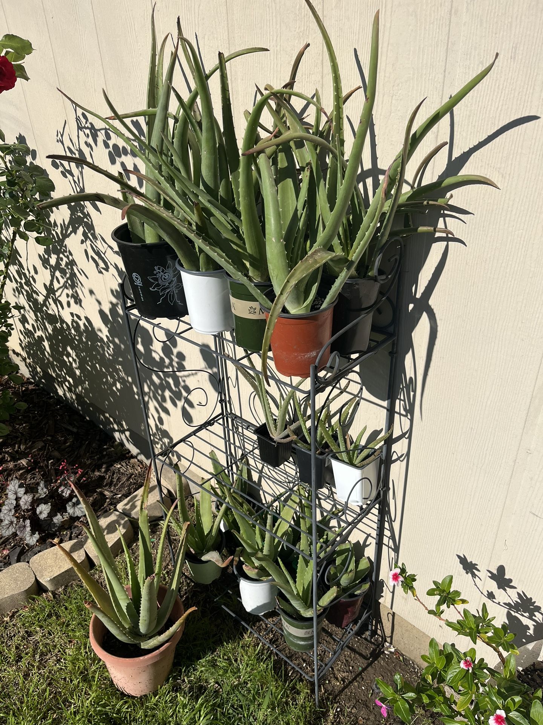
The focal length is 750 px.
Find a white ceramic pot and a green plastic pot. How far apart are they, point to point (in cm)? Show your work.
White ceramic pot: pixel (208, 300), depth: about 136.1 cm
Green plastic pot: pixel (247, 315), depth: about 129.3 cm
Difference across the image: about 8.1 cm
Depth difference = 136.1 - 129.3 = 6.8 cm
Distance = sqrt(difference across the image^2 + depth difference^2) = sqrt(8.1^2 + 6.8^2) = 10.6 cm
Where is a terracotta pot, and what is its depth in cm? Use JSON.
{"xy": [138, 666], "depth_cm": 157.8}
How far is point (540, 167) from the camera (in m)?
1.134
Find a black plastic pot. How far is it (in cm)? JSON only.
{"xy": [151, 276], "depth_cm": 141.1}
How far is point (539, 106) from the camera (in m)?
1.107
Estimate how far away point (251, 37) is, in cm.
138.0
